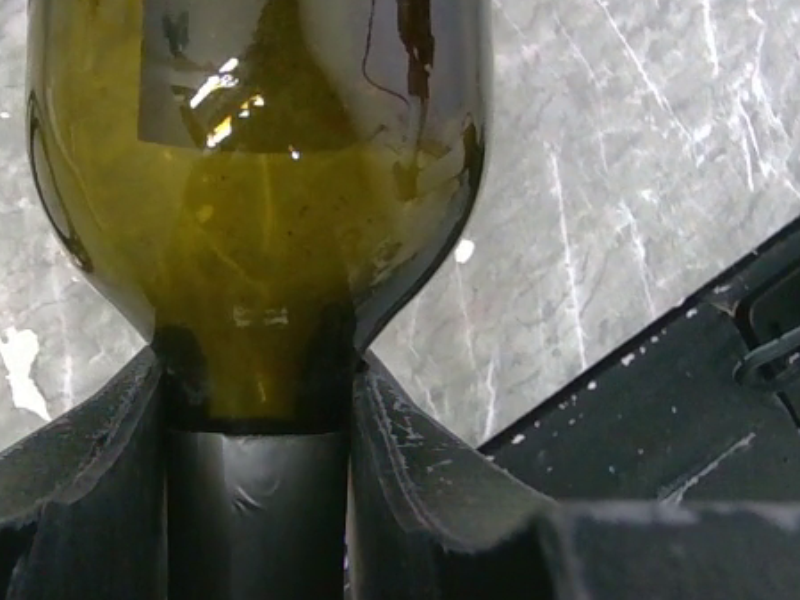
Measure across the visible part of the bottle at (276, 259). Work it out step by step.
Actual size ≈ 5.5 cm
Edge pixels: (73, 259), (442, 259)
Apparent size = 442 - 73 = 369 px
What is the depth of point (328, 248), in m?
0.103
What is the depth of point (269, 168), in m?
0.097
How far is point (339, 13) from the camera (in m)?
0.097
